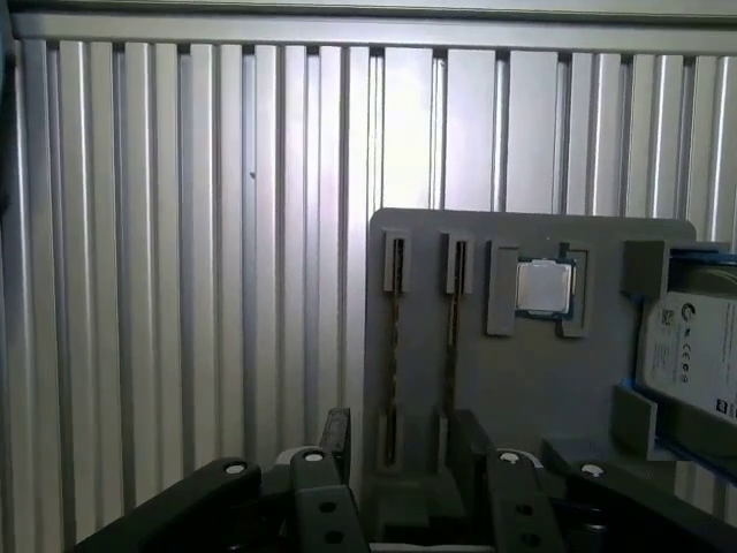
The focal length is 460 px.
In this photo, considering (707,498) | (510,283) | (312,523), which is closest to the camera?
(312,523)

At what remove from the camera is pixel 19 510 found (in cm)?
29.7

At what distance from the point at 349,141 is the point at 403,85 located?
0.157 feet

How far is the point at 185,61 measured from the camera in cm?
28.0

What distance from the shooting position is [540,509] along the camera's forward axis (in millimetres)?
87

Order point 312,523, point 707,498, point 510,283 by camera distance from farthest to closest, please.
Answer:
point 707,498
point 510,283
point 312,523

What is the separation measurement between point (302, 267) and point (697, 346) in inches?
8.81

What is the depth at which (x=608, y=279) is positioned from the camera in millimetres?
283

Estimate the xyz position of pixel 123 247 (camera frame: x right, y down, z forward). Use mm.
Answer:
(-156, -22, 287)

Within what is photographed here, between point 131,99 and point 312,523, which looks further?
point 131,99

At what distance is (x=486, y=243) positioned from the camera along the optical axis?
0.280 m

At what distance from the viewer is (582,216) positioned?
11.09 inches

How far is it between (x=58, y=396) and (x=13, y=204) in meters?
0.126

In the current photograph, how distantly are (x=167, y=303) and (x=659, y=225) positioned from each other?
0.315m

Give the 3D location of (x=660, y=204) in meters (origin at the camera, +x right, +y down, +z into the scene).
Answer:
(0.186, -0.049, 0.288)

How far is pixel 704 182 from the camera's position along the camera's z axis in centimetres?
28.9

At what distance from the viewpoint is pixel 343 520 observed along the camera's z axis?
8.3cm

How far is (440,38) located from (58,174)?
253mm

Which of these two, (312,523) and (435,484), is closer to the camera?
(312,523)

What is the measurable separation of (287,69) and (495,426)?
0.259 metres

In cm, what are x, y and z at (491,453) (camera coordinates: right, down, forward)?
(3.1, 4.3, 11.4)

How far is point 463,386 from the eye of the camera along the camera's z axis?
0.943 feet

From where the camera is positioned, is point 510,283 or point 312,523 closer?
point 312,523
